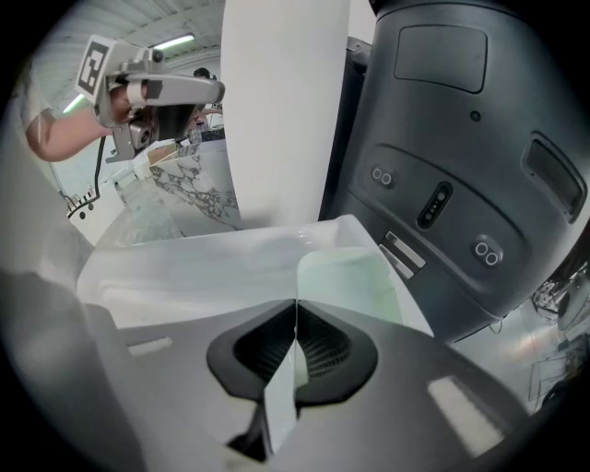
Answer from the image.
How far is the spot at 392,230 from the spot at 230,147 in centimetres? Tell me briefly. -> The distance is about 38.3 cm.
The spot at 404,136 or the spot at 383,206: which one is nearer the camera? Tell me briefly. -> That's the spot at 404,136.
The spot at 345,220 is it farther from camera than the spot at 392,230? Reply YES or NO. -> NO
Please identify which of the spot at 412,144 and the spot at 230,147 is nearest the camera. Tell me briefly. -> The spot at 412,144, by the look of it.
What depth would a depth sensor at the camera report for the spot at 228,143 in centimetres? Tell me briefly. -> Estimated at 24.1 cm.
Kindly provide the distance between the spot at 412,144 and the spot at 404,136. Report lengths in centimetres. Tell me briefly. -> About 2.1 cm, straight-line.
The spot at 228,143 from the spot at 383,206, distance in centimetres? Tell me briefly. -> 35.1 cm
